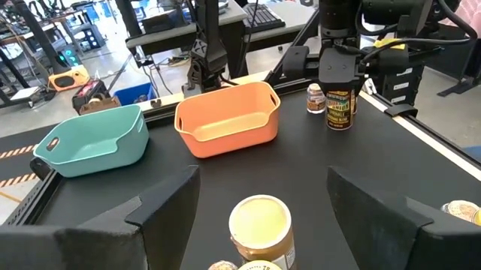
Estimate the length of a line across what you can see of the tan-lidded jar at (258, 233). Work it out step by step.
Actual size ≈ 5.7 cm
Opposite edges: (230, 236), (292, 230)
Apparent size = √((292 − 230)² + (236 − 230)²) = 62 px
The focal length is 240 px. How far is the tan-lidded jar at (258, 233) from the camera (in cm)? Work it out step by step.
Distance = focal length × actual size ÷ apparent size = 240 × 5.7 ÷ 62 = 22.1 cm
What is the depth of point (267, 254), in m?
0.213
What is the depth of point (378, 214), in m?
0.072
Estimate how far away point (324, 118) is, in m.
0.535
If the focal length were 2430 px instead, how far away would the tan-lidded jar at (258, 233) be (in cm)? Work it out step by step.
Distance = focal length × actual size ÷ apparent size = 2430 × 5.7 ÷ 62 = 223.4 cm
